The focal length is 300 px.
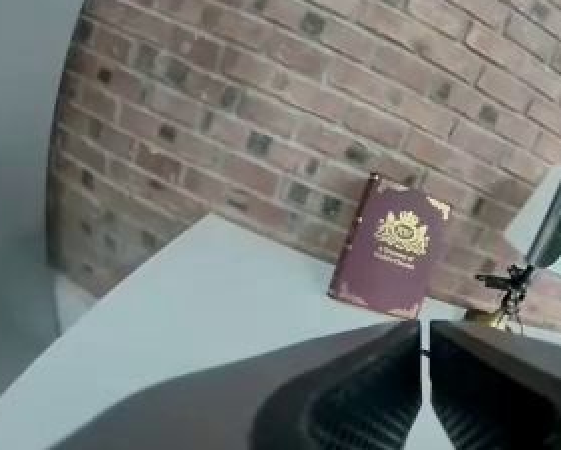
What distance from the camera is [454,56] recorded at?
40.4 cm

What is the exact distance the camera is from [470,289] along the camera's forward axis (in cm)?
57.9

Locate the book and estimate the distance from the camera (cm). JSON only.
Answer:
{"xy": [392, 245], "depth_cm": 48.7}

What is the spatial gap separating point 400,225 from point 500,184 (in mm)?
232

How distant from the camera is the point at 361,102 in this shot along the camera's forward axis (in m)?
0.49

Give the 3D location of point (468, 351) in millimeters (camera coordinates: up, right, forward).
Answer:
(-40, 51, 75)

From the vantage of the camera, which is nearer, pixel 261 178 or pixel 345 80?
pixel 345 80

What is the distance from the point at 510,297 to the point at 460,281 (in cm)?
13.0

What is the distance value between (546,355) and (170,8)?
69.4 cm

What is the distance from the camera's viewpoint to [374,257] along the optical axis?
0.49 m

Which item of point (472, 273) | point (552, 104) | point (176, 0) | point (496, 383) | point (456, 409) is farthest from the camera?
point (472, 273)

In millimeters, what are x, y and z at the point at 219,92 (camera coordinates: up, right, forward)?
(233, -122, 549)

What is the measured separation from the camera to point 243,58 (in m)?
0.51

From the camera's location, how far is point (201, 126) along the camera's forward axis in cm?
58.4

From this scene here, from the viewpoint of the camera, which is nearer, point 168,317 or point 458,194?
point 168,317

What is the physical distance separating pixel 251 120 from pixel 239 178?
0.11m

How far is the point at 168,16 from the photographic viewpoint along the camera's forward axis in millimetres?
521

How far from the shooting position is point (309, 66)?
487 millimetres
